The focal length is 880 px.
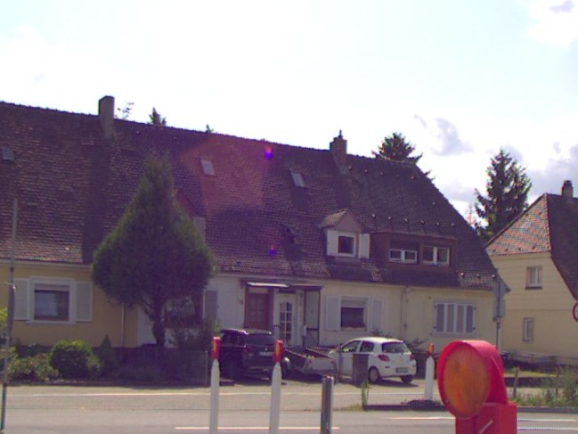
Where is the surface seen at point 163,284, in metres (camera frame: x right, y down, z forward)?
(-4.05, 2.11, 28.24)

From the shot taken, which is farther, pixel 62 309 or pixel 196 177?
pixel 196 177

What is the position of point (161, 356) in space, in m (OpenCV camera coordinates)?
(-4.33, 4.53, 29.42)

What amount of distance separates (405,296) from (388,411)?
63.3 ft

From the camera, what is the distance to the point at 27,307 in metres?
29.3

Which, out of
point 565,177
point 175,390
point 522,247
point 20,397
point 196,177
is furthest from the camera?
point 565,177

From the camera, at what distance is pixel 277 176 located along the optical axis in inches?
1507

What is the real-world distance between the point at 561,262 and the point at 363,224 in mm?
11979

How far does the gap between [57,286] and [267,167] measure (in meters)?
11.7

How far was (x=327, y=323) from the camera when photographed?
35.2 metres

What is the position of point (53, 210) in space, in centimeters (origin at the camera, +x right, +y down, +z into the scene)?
(-833, -18, 3123)

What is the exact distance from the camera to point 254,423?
1467cm

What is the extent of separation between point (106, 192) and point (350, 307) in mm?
10792

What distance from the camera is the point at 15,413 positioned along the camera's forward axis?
15.2 meters

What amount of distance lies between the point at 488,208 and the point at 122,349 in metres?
36.4

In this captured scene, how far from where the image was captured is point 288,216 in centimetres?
3661

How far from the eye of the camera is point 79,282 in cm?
3023

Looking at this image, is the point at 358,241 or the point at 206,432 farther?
the point at 358,241

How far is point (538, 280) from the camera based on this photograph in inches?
1760

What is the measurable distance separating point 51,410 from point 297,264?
63.2ft

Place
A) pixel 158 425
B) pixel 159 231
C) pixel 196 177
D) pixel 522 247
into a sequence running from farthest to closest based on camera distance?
pixel 522 247 → pixel 196 177 → pixel 159 231 → pixel 158 425

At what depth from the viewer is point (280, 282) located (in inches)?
1348

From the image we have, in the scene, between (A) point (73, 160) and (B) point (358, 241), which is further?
(B) point (358, 241)
